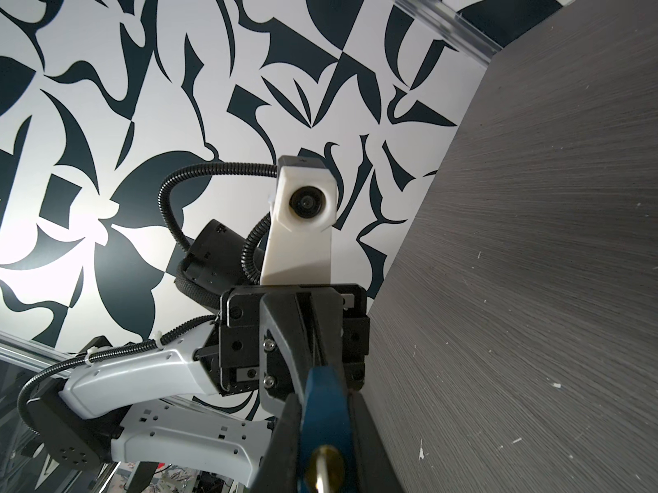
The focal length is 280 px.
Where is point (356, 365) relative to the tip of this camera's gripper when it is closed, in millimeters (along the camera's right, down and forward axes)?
(21, 25, 95)

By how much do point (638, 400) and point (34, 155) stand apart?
93.3 centimetres

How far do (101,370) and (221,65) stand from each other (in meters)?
0.56

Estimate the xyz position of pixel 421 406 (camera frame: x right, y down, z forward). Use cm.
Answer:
(12.1, 19.8, 36.2)

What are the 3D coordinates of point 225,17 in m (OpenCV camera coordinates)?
(-0.209, -0.437, 0.565)

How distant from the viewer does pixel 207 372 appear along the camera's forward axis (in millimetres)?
282

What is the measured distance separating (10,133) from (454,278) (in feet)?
2.88

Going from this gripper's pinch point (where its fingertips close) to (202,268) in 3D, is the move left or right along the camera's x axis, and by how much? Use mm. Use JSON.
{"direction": "left", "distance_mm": 104}

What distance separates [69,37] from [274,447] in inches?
31.67

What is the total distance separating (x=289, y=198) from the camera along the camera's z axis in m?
0.16

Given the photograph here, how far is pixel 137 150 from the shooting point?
584mm

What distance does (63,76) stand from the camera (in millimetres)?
545

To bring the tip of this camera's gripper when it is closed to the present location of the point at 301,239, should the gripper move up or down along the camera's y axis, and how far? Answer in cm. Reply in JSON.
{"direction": "up", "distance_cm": 5.5}

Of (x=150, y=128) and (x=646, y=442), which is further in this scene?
(x=150, y=128)

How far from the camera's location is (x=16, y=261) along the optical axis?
1.947 feet

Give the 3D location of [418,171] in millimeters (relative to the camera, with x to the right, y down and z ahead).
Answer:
(215, -169, 670)

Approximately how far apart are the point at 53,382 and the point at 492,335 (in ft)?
1.62

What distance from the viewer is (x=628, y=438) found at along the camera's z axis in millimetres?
180

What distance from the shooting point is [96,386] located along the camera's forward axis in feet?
1.00

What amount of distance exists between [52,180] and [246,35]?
1.627ft

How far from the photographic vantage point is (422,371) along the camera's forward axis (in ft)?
1.27

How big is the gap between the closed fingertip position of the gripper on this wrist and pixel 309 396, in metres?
0.02

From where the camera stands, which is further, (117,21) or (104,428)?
(117,21)

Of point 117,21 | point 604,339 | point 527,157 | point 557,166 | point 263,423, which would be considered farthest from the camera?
point 117,21

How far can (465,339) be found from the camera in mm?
340

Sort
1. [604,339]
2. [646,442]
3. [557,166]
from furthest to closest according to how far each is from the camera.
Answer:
[557,166] → [604,339] → [646,442]

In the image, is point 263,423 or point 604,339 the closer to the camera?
point 604,339
